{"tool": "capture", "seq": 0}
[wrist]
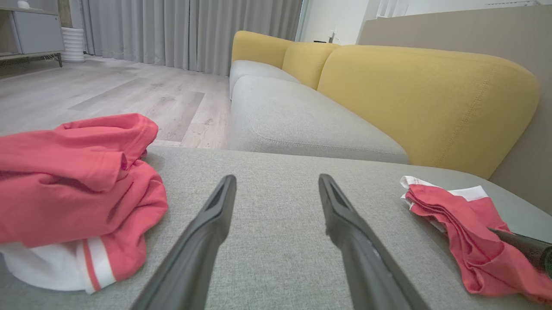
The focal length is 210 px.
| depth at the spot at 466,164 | 671 mm |
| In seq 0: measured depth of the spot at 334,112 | 832 mm |
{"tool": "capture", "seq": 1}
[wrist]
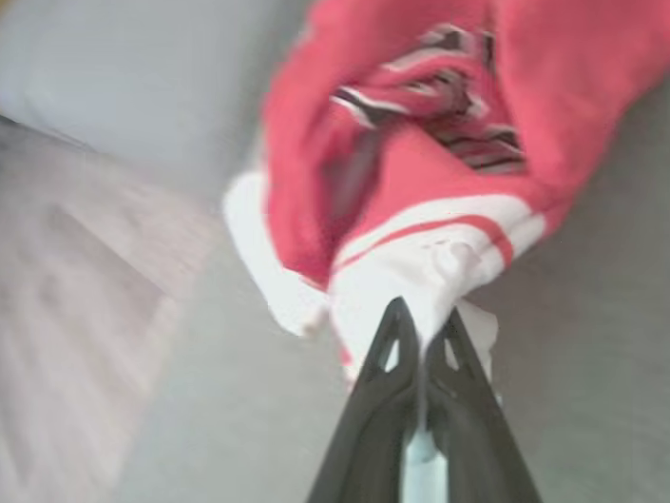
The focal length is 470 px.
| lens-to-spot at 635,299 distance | 158 mm |
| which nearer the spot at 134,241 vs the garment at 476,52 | The garment at 476,52 |
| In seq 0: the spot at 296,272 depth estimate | 177 mm |
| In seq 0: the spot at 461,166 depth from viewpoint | 674 mm |
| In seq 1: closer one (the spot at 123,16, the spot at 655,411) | The spot at 655,411 |
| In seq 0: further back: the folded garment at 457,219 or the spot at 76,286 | The folded garment at 457,219 |
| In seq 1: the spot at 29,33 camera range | 1498 mm |
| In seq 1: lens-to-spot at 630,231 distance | 166 mm |
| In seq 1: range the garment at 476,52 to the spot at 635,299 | 118 mm |
